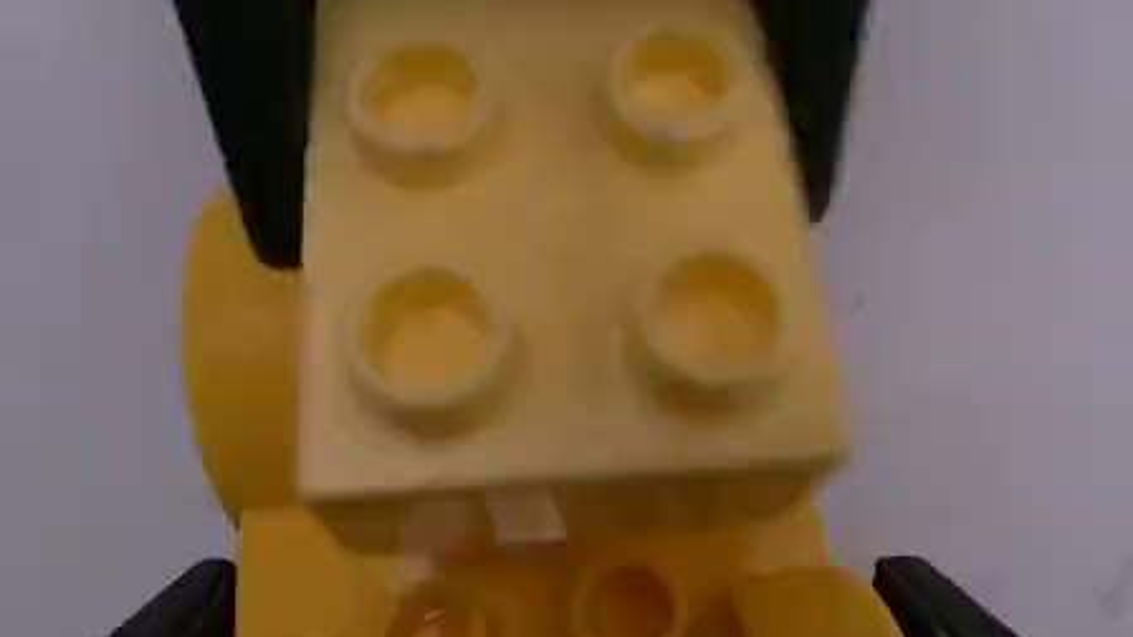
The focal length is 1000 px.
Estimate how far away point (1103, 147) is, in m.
0.130
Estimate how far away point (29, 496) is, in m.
0.109
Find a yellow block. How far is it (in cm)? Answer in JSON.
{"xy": [570, 329], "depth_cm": 5.9}
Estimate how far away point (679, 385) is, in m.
0.056
